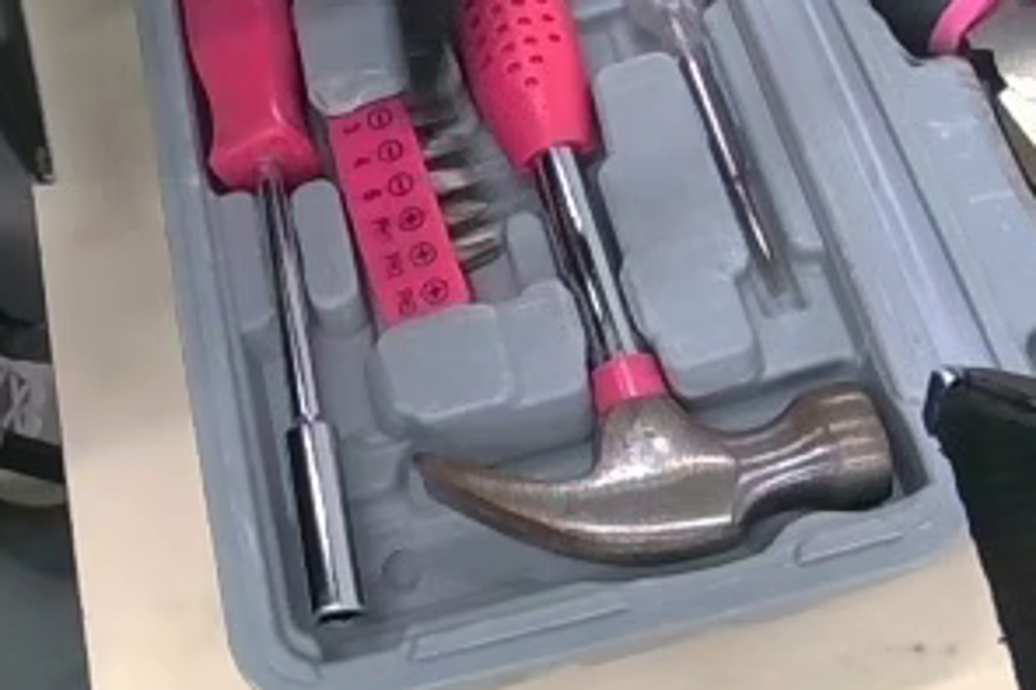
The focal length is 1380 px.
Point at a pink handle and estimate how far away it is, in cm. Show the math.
Position in the image: (236, 5)
Endpoints: (187, 26), (287, 8)
Span in the image = sqrt((287 - 187)^2 + (26 - 8)^2) = 102 px
Actual span ≈ 2.1 cm
Depth = focal length * actual span / span in the image = 1380 * 2.1 / 102 = 28.4 cm
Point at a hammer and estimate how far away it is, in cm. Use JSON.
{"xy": [670, 488], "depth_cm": 21.9}
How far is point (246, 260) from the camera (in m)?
0.26
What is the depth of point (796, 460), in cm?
21.7
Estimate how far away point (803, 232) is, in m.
0.23
